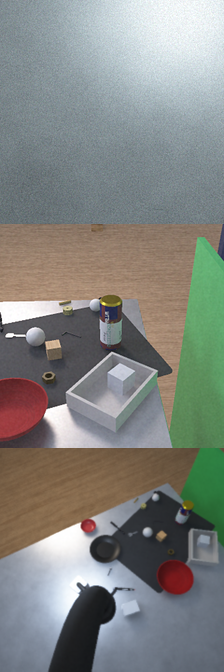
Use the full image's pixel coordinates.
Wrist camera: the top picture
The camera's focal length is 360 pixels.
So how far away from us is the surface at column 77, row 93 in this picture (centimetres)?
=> 34.1 centimetres
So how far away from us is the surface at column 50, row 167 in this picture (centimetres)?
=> 35.0 centimetres
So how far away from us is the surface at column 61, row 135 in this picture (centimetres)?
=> 34.6 centimetres
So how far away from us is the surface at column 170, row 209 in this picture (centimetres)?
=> 33.4 centimetres
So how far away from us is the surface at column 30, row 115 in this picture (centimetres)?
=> 35.0 centimetres
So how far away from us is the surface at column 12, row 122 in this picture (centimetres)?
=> 35.3 centimetres
